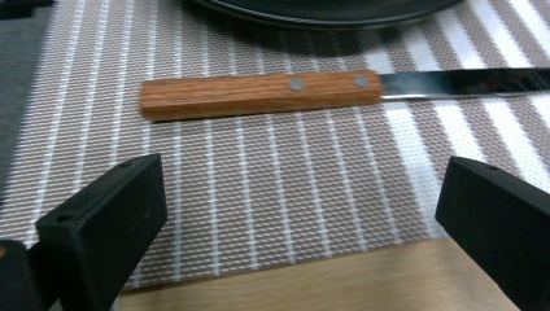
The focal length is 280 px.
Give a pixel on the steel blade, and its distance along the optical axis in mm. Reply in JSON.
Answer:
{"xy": [467, 82], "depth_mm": 125}

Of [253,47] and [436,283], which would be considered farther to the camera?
[253,47]

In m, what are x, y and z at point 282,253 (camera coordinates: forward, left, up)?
(0.098, -0.002, -0.034)

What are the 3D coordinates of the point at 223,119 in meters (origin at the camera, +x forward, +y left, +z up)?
(0.119, 0.022, 0.015)

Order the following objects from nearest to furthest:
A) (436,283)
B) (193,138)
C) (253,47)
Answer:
1. (436,283)
2. (193,138)
3. (253,47)

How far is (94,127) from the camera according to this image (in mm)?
118

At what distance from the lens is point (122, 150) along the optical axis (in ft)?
0.371

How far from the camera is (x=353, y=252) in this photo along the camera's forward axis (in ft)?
0.321

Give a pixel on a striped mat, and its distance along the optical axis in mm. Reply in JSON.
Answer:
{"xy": [260, 180], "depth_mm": 108}

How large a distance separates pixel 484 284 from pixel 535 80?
9.7 cm

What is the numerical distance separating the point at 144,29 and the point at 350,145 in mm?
117

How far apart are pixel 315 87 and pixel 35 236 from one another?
0.385 feet

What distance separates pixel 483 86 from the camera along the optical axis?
12.5 centimetres

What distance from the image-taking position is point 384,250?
0.098m

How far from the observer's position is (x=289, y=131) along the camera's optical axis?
0.117 metres

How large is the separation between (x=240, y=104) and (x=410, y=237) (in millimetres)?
80

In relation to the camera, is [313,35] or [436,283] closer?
[436,283]

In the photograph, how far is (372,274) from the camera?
0.312 feet

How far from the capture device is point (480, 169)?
2.90 inches
